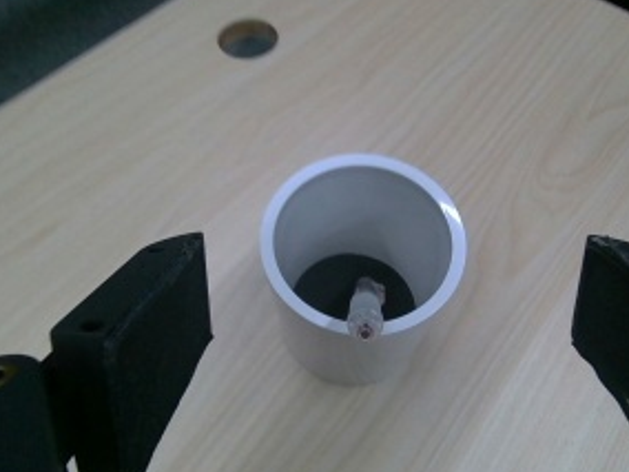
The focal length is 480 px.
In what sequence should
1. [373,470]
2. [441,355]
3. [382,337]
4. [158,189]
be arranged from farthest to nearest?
[158,189]
[441,355]
[373,470]
[382,337]

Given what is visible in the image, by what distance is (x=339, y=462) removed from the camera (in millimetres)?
244

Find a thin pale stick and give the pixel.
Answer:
(364, 309)

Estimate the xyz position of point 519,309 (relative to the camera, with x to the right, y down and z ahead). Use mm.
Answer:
(124, 44, 281)

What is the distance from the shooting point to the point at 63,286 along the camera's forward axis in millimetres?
293

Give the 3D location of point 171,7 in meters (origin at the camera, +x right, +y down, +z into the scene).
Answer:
(-0.121, -0.194, 0.415)

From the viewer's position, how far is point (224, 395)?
0.26 metres

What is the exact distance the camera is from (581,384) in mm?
259

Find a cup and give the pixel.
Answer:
(384, 346)

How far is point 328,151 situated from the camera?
0.34 m

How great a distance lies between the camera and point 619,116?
0.36m

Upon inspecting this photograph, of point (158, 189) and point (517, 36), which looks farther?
point (517, 36)

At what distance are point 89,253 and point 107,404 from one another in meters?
0.26

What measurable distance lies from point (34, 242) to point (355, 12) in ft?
1.00

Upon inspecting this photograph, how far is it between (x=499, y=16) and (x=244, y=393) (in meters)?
0.38

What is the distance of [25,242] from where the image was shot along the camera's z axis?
30.8cm

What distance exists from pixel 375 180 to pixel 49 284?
20.5 cm

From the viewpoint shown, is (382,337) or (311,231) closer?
(382,337)

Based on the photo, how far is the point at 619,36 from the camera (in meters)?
0.40
